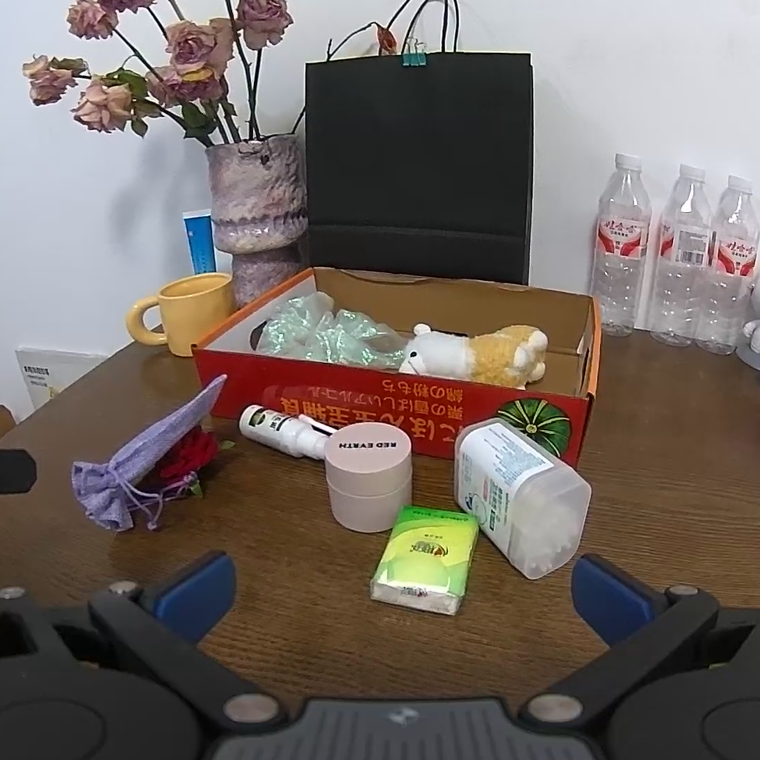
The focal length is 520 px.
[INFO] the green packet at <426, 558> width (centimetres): 5
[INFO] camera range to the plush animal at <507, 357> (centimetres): 43
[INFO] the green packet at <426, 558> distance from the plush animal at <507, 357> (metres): 0.21
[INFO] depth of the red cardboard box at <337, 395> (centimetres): 40
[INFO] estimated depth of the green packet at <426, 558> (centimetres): 29
